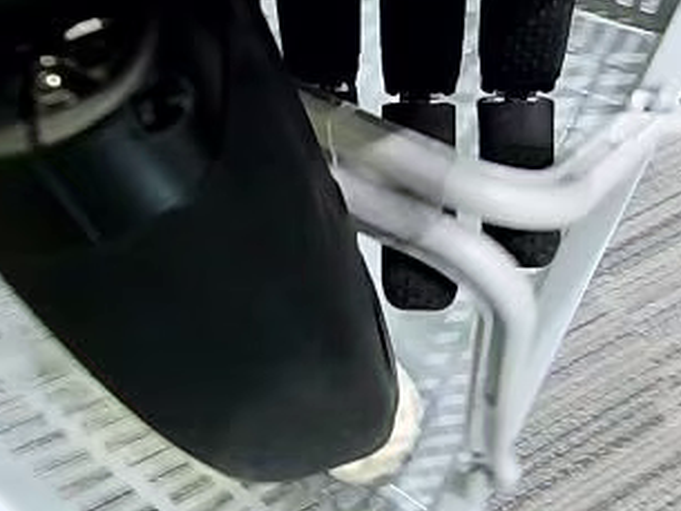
**Work out how far the spot at pixel (664, 222) is from the camera's viewpoint.
A. 64.2cm
B. 31.8cm**
A. 64.2cm

**The spot at pixel (382, 242) nearer to the lens than the spot at pixel (675, 342)?
A. No
B. Yes**
B. Yes

**Is it the spot at pixel (257, 146) or the spot at pixel (588, 449) that's closer to the camera?
A. the spot at pixel (257, 146)
B. the spot at pixel (588, 449)**
A. the spot at pixel (257, 146)

**If I'm looking through this camera, how far away is the spot at pixel (231, 277)?
A. 6.6cm
B. 3.9cm**
A. 6.6cm

**What depth does the camera see the spot at pixel (570, 360) at?
A. 30.7cm
B. 60.6cm**
B. 60.6cm

**how far the spot at pixel (675, 342) from the spot at pixel (570, 360)
A. 10.5cm
B. 5.0cm**
A. 10.5cm

